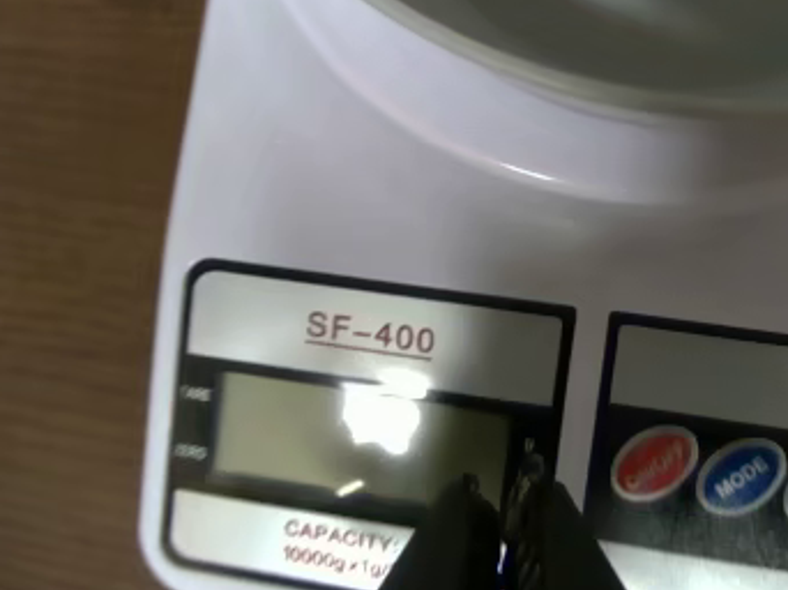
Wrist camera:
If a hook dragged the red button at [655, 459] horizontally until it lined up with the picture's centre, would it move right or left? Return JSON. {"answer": "left"}
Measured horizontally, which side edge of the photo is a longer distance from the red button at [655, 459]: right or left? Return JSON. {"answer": "left"}
